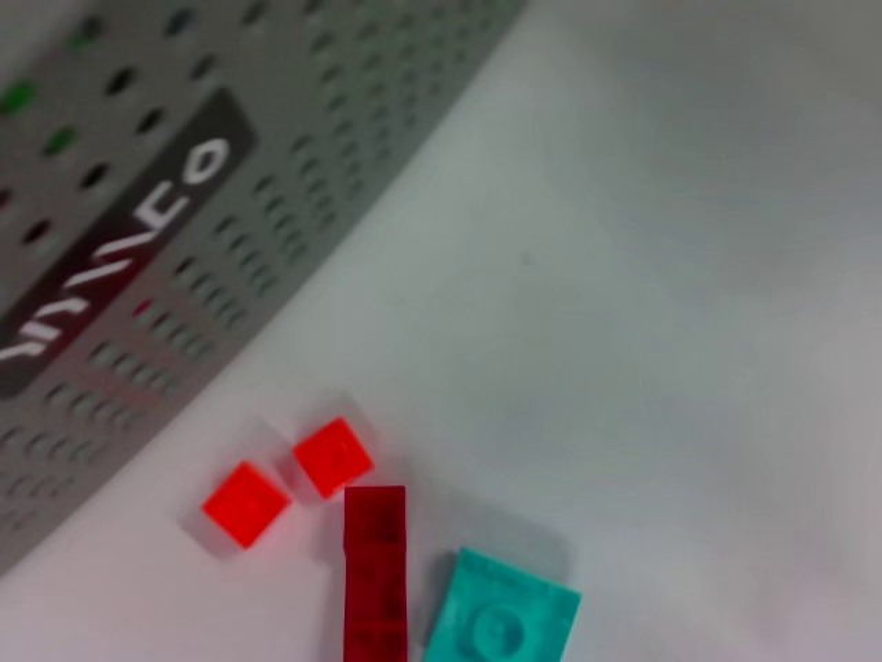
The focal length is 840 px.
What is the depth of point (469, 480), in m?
0.22
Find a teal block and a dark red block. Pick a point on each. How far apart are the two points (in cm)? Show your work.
Teal block: pixel (502, 626), depth ≈ 20.6 cm
Dark red block: pixel (374, 574), depth ≈ 20.8 cm
Difference across the image ≈ 3.4 cm
Depth difference = 20.8 − 20.6 = 0.2 cm
Total distance = √(difference across the image² + depth difference²) = √(3.4² + 0.2²) = 3.4 cm
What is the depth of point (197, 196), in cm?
13.3
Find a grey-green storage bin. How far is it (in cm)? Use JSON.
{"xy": [319, 151], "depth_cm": 16.1}
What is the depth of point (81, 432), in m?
0.17
